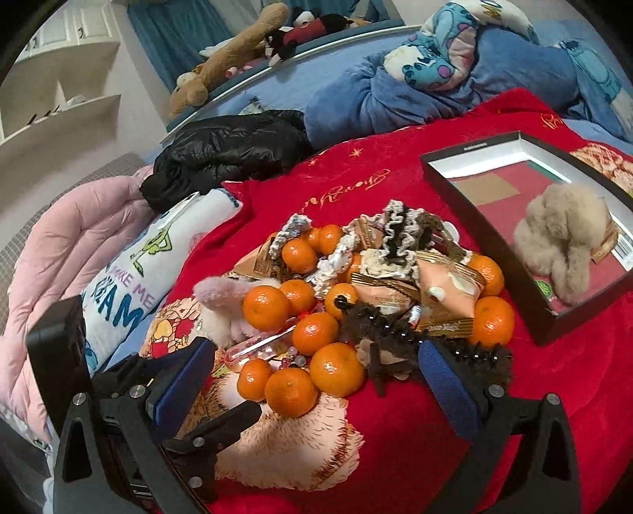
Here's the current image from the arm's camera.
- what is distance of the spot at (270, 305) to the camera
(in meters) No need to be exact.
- roughly 0.20 m
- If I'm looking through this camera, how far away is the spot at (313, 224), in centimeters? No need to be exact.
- roughly 37 cm
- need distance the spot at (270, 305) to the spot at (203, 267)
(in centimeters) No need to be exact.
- roughly 25 cm
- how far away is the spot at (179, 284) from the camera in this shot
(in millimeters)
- roughly 365 mm
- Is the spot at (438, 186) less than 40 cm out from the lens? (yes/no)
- yes
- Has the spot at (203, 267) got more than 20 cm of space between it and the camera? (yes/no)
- yes
